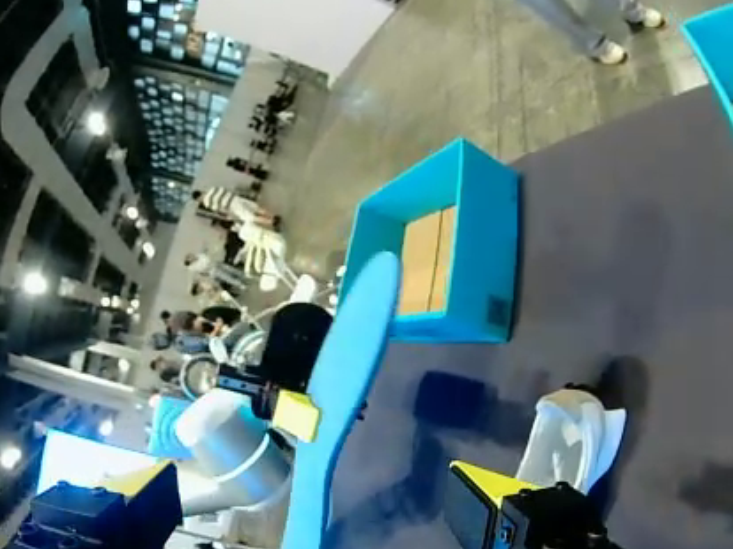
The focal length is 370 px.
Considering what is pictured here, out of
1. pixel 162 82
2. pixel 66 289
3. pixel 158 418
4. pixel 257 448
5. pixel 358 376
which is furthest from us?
pixel 162 82

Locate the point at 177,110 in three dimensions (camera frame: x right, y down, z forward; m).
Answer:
(-3.696, -3.559, 6.494)

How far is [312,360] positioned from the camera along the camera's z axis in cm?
32.4

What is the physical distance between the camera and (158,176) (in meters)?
7.132

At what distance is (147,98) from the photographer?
6.106 m

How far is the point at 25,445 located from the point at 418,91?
796.6 cm

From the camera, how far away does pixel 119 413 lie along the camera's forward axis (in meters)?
4.809

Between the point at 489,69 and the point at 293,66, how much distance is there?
528.9 centimetres

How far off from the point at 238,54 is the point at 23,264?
5266 mm

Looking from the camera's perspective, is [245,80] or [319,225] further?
[245,80]

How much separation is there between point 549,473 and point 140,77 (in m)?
8.242

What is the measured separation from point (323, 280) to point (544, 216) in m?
3.228

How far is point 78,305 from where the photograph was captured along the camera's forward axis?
5670mm

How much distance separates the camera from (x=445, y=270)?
741mm

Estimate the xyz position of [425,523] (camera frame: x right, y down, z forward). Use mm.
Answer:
(117, 417, 531)

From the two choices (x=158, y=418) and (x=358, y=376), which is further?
(x=158, y=418)

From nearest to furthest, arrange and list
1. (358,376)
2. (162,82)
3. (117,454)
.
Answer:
(358,376)
(117,454)
(162,82)

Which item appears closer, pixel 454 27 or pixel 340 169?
pixel 454 27

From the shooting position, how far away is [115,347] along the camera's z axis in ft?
18.747

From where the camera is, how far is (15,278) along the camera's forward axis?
13.309 feet

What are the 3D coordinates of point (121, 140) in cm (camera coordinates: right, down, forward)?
(-495.5, -306.3, 627.5)

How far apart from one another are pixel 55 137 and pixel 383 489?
6803 millimetres

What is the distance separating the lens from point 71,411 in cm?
476.0
